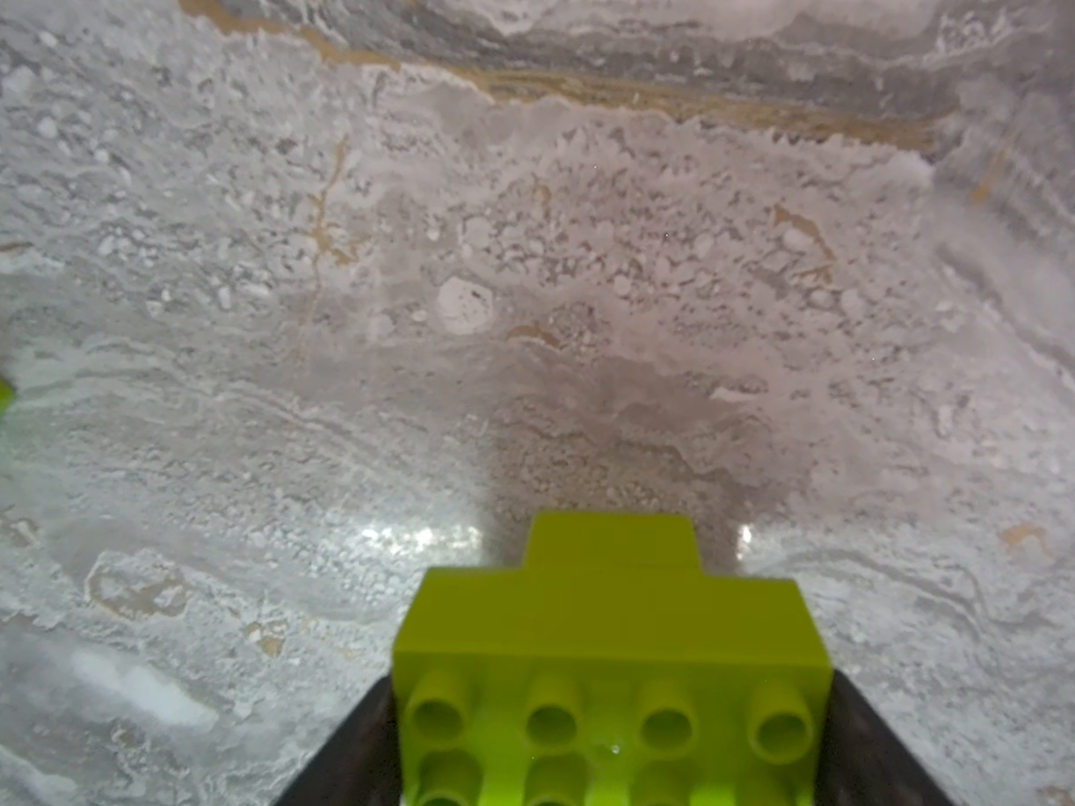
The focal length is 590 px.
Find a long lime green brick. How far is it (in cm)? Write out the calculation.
Pixel: (613, 686)
Edge pixels: (394, 670), (829, 686)
Apparent span = √((829 - 394)² + (686 - 670)²) = 435 px
Physical span ≈ 6.2 cm
Distance = focal length × physical span / apparent span = 590 × 6.2 / 435 = 8.4 cm
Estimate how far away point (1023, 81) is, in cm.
9.9
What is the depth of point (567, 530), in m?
0.115
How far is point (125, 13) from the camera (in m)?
0.098
